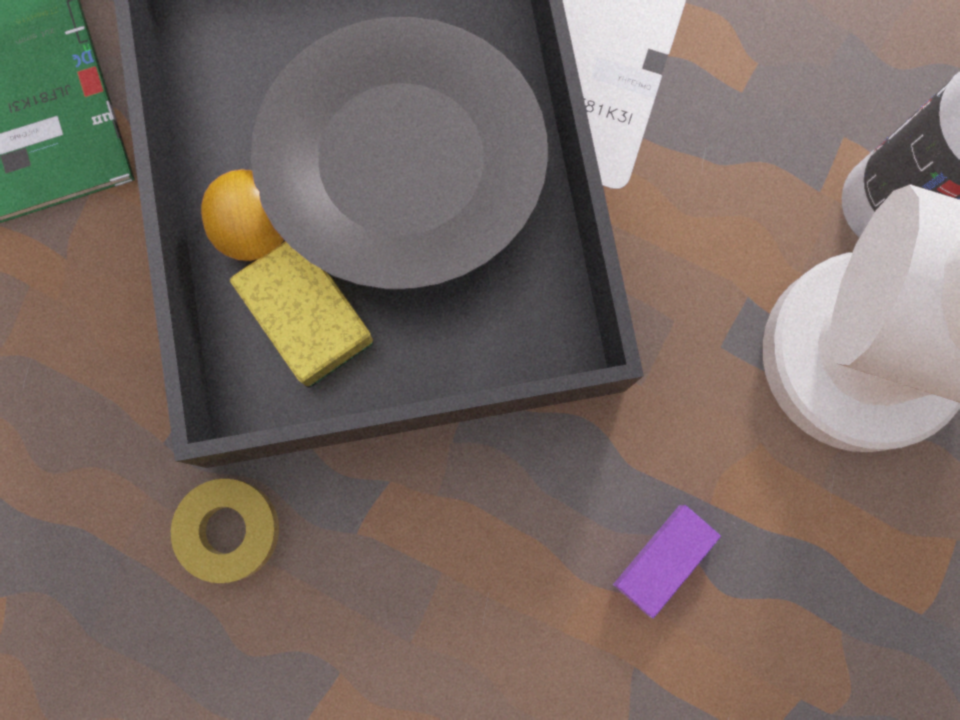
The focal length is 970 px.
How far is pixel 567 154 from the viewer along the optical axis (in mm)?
697

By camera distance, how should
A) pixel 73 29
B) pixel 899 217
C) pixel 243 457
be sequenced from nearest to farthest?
1. pixel 899 217
2. pixel 243 457
3. pixel 73 29

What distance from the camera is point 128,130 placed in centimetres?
71.8

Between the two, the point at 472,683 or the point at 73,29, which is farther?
the point at 73,29

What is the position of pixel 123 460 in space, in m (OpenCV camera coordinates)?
(-0.250, 0.070, 0.678)

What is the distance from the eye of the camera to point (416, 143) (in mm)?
673

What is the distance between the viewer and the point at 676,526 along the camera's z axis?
0.655m

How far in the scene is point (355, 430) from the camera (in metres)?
0.619

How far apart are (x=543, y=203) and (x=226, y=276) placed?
236 mm

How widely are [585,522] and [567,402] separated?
8.5 centimetres

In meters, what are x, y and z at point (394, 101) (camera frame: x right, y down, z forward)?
(-0.060, -0.182, 0.681)

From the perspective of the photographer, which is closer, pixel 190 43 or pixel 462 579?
pixel 462 579

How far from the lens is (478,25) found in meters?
0.734

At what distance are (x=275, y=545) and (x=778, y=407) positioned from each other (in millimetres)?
367

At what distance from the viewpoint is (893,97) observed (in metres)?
0.733

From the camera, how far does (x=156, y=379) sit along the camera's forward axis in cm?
68.8

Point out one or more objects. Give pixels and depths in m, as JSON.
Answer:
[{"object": "plate", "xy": [399, 152], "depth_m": 0.672}]

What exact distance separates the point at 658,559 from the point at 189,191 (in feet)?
1.393
